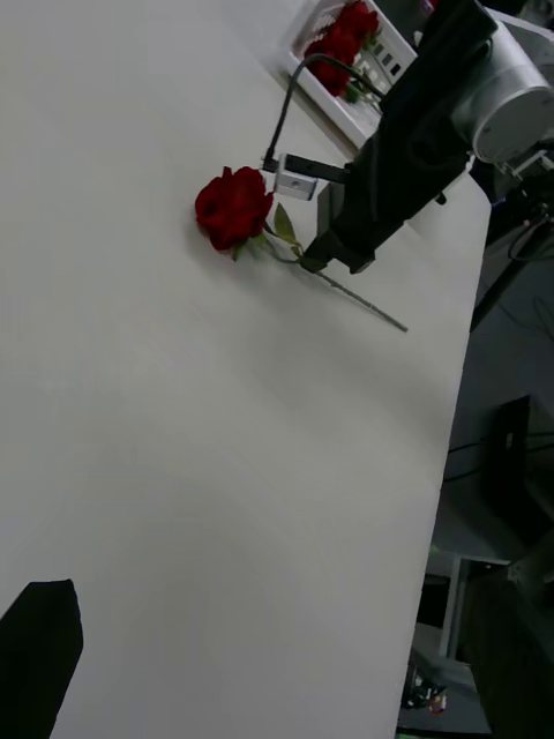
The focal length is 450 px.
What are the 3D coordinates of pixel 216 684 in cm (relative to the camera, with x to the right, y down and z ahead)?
(-4.1, 22.4, 31.8)

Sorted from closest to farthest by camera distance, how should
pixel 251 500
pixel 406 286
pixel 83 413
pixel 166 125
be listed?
pixel 83 413, pixel 251 500, pixel 166 125, pixel 406 286

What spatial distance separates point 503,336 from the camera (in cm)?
260.4

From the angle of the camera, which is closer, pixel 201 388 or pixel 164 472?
pixel 164 472

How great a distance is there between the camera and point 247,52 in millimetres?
708

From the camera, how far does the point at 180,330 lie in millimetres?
421

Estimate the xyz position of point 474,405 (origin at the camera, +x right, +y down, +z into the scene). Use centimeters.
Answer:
(93.9, 16.9, 211.5)

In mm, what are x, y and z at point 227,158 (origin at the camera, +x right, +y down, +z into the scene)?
(-59, -266, 568)

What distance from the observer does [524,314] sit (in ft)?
9.556

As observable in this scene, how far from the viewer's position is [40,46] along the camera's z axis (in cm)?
46.5

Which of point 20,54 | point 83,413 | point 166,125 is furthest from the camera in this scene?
point 166,125

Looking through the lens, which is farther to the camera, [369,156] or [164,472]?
[369,156]

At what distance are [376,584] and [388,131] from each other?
0.417 meters

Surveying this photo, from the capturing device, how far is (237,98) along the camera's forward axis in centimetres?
63.6

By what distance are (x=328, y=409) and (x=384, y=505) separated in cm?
11.8

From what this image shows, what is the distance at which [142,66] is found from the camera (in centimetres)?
54.7

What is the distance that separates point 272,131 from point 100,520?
1.900 feet

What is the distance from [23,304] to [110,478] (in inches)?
5.93

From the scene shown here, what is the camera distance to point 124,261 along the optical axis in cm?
41.7

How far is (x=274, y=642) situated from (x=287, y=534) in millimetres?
84

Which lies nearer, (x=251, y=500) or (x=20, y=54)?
(x=251, y=500)

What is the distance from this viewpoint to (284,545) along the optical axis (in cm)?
39.3

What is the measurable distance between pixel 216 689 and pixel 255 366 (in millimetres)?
269
